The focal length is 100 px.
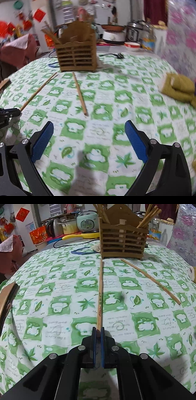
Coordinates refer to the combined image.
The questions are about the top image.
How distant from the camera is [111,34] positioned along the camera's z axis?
72.0 centimetres

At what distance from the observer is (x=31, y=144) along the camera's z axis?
5.9 centimetres

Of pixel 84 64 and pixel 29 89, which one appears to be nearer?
pixel 29 89

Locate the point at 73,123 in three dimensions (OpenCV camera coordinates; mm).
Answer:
(-46, 50, 173)

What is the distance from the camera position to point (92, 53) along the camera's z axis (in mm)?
295

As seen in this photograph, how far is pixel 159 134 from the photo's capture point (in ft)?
0.47

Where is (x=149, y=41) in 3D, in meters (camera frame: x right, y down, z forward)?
(0.409, -0.428, 0.561)

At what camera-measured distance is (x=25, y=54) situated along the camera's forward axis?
1.31 m

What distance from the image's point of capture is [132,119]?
0.18 metres

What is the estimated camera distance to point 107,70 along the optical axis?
1.122ft

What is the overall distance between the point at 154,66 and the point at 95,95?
0.34 m

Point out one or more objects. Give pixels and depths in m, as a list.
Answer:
- loose chopstick (80, 94): 0.235 m
- holder (77, 57): 0.312 m

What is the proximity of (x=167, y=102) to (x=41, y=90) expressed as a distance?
0.37 metres

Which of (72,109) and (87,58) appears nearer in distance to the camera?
(72,109)

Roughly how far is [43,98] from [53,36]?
0.706 ft

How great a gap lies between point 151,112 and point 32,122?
0.27 meters

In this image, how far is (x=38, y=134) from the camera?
0.07 m

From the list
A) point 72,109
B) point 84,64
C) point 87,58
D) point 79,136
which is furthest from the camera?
point 84,64
